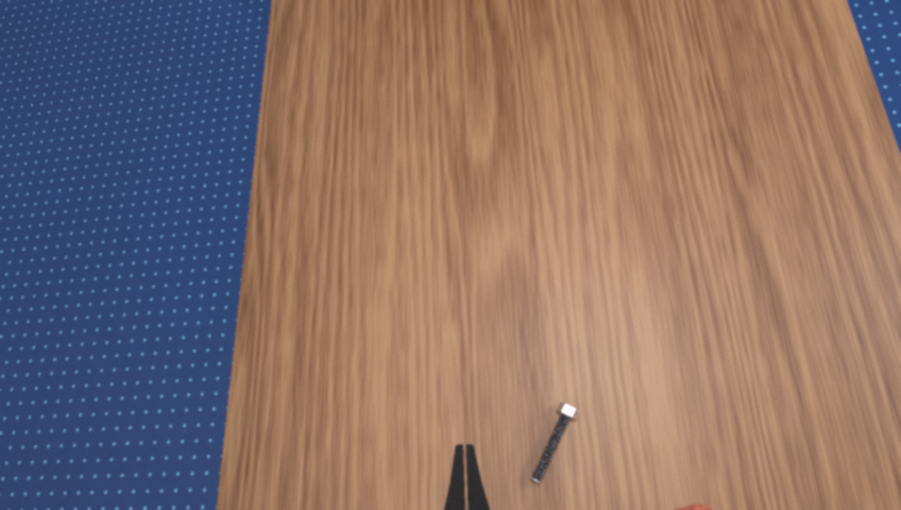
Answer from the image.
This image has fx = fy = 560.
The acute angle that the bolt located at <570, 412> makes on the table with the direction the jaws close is 60°.
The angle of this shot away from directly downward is 22°.
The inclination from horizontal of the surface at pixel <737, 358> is 0°.
